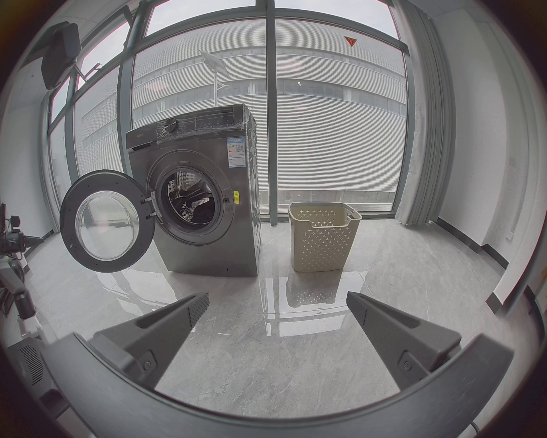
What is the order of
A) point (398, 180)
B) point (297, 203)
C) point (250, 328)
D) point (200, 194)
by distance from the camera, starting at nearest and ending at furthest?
point (250, 328), point (200, 194), point (297, 203), point (398, 180)

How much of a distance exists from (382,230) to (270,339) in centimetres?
135.5

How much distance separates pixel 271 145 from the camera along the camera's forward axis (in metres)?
1.083

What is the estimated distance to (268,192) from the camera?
1328 millimetres

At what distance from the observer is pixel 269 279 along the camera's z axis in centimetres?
80.8

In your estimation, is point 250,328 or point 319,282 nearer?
point 250,328

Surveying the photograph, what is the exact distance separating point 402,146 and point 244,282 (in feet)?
6.466

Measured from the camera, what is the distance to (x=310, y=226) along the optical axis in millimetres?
699

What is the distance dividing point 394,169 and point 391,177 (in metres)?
0.097

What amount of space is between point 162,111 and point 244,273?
1.596 m

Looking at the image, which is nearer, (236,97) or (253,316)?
(253,316)

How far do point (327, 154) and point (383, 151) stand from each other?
641 millimetres

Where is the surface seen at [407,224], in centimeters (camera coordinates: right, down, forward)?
(147.6, 7.0, 128.4)

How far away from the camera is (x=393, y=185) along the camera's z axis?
4.593 ft

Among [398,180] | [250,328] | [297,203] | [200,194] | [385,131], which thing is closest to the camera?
[250,328]

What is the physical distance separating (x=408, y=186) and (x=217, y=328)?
6.328 ft

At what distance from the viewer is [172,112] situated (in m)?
1.018

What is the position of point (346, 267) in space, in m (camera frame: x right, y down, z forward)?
(0.460, 0.311, 0.857)

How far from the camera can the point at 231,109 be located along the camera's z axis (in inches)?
17.71

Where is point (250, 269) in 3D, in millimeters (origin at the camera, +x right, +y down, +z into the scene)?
(-124, 277, 776)

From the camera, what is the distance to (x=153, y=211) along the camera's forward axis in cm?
60.0

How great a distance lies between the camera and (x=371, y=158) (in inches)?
49.73

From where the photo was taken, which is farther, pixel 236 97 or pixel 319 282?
pixel 236 97
